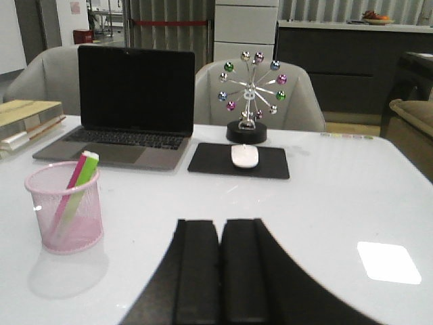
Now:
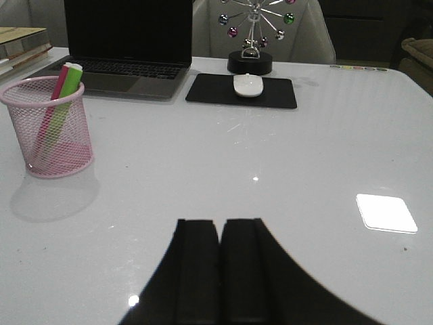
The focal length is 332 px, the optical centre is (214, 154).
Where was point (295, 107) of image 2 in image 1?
[288, 177]
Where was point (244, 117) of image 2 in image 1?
[241, 188]
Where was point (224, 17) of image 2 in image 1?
[223, 94]
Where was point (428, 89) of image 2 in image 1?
[417, 149]
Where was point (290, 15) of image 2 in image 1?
[282, 93]
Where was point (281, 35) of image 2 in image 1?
[274, 110]
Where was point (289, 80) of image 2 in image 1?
[283, 150]
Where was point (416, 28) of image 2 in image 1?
[403, 89]
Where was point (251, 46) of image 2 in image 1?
[247, 118]
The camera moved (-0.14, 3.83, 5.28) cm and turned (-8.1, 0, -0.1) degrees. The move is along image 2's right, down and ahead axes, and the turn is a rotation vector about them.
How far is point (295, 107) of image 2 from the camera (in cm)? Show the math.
Same point in image 1: (288, 177)
Lens distortion: small
With the camera's turn undone = (288, 177) rotated by (8.1, 0, 0.1) degrees = (288, 130)
Disparity in y = 130 - 107 = 23 px
Pixels from centre = 130 - 154 = -24 px
Depth = (focal length * move down - pixels from centre * move ahead) / disparity = (332 * 3.83 - (-24) * 5.28) / 23 = (1271.56 - (-126.72)) / 23 = 1398.28 / 23 = 60.8 cm
